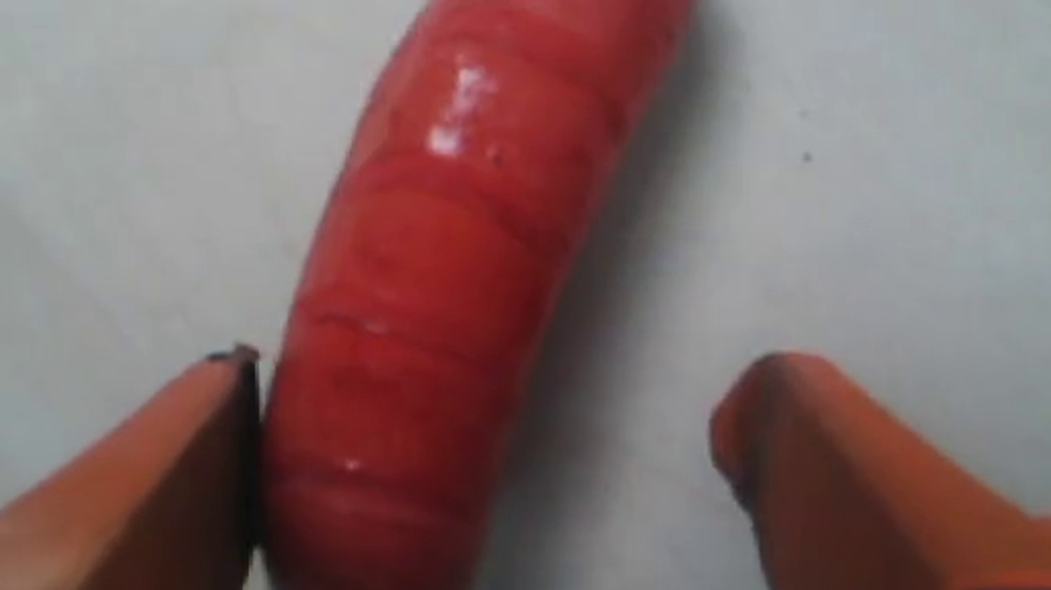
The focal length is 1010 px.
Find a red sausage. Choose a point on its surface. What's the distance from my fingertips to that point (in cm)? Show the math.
Where the fingertips would meet: at (514, 424), depth ≈ 12.0 cm
Red sausage: at (506, 103), depth ≈ 10.2 cm
Ahead = object depth - fingertip depth = 10.2 - 12.0 = -1.8 cm
Right of the fingertips ≈ -0.1 cm
Down from the fingertips ≈ -3.7 cm
Straight-line distance = √(ahead² + right² + down²) = √((-1.8)² + (-0.1)² + (-3.7)²) = 4.1 cm
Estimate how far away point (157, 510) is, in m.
0.086
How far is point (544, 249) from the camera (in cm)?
10.4
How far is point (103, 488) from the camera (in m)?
0.085
